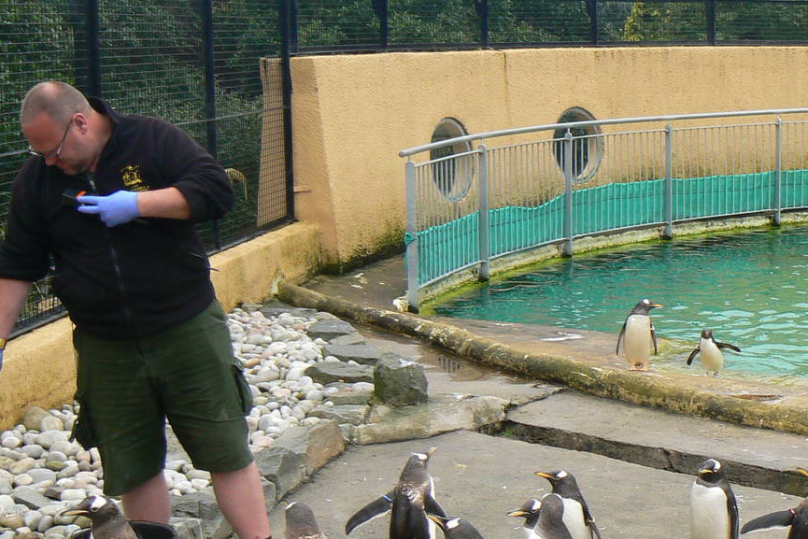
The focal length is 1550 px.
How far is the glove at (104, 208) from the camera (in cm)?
492.0
